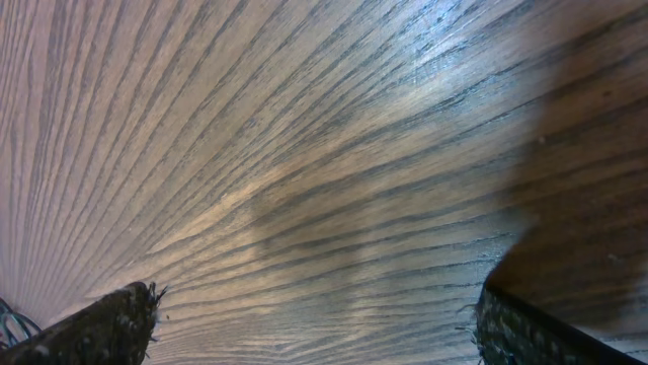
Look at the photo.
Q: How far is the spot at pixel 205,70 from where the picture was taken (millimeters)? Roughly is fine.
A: 116 mm
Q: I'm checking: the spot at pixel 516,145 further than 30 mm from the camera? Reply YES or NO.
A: YES
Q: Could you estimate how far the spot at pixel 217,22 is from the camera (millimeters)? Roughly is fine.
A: 106 mm
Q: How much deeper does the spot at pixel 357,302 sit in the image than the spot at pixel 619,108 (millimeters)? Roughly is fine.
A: 55 mm
